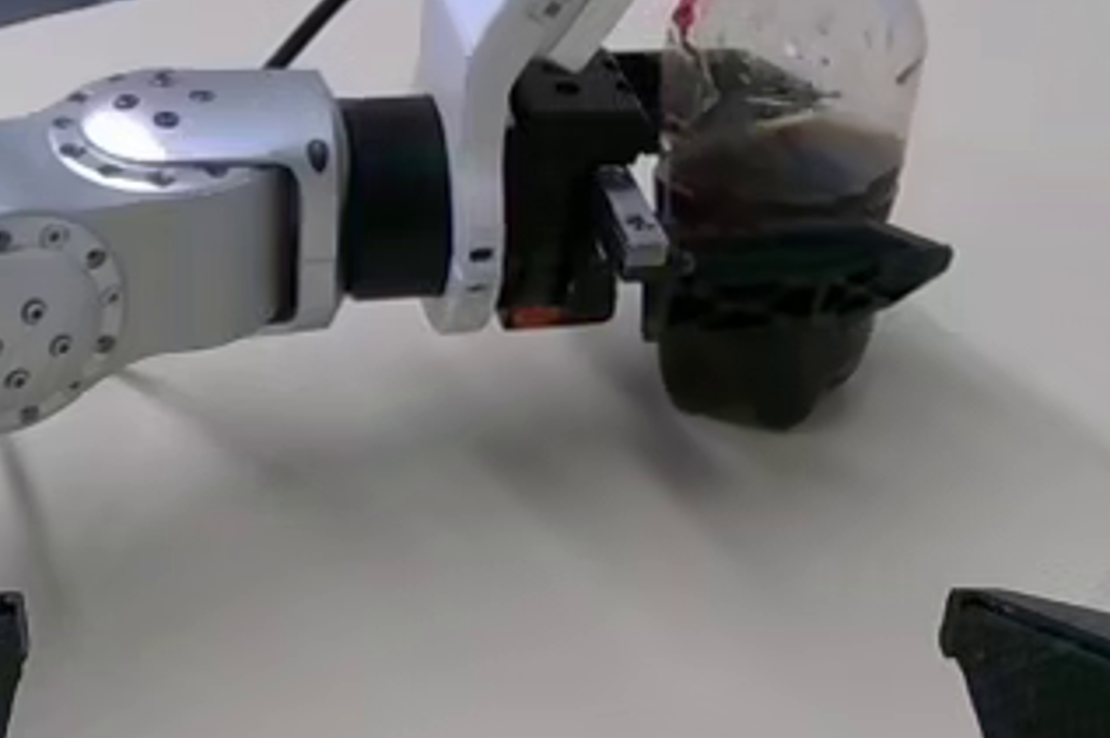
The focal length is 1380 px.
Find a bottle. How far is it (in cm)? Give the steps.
Pixel: (796, 47)
Endpoints: (662, 63), (913, 111)
Span in pixels = √((913 - 662)² + (111 - 63)²) = 256 px
Physical span ≈ 6.2 cm
Depth = focal length × physical span / span in pixels = 1380 × 6.2 / 256 = 33.4 cm
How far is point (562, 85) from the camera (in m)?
0.31
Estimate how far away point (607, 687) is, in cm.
32.3
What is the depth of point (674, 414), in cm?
39.0
